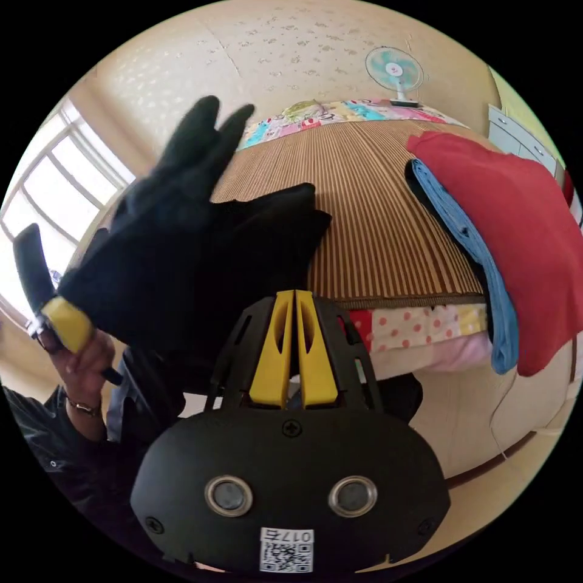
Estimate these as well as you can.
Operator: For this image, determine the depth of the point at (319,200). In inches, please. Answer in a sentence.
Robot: The range from the camera to the point at (319,200) is 12.6 in.
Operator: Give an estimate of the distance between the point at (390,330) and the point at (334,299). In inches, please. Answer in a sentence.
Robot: The estimated distance from the point at (334,299) to the point at (390,330) is 3.3 in.
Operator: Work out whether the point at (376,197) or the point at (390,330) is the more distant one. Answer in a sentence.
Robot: Depth comparison of the point at (376,197) and the point at (390,330): the farther is the point at (376,197).
